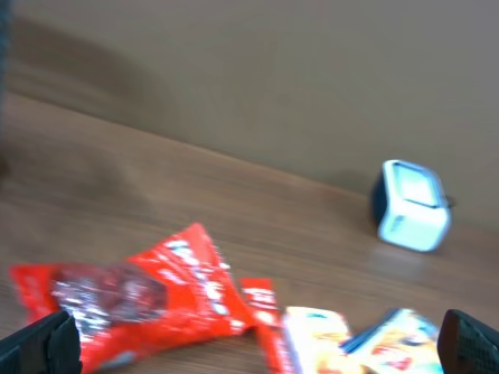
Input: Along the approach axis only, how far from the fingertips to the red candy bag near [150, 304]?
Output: 0.130 meters
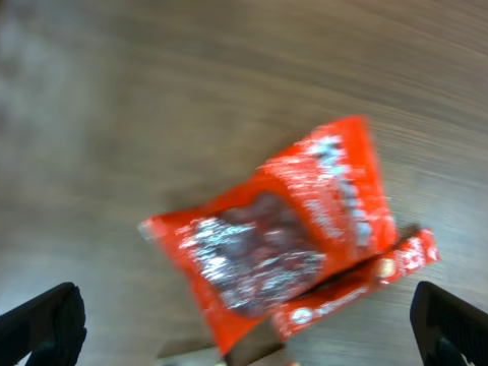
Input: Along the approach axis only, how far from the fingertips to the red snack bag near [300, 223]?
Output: 0.119 meters
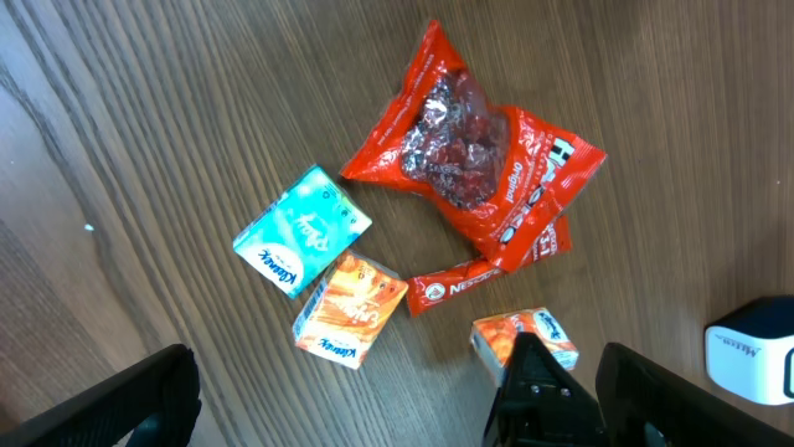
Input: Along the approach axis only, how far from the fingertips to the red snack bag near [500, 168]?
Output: 0.190 meters
